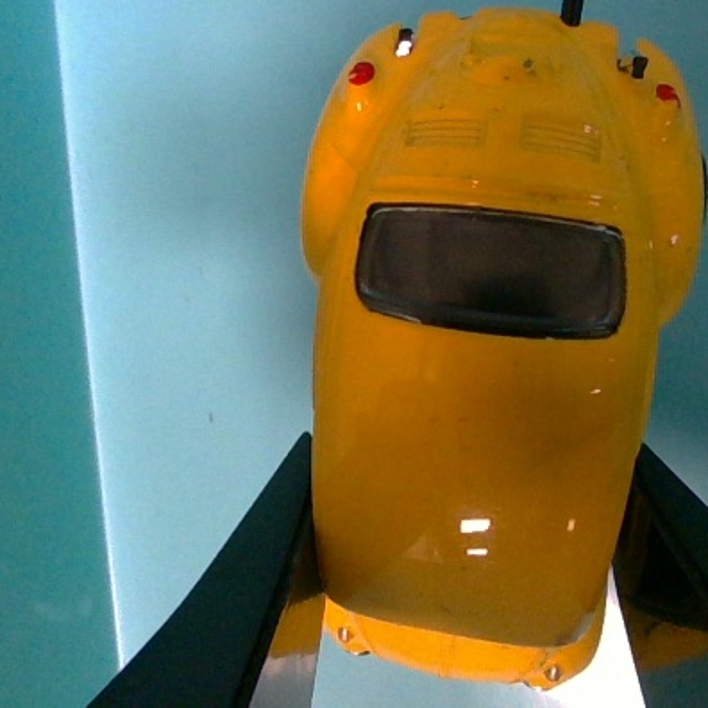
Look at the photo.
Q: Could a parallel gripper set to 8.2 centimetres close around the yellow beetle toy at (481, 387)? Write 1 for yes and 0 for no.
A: 1
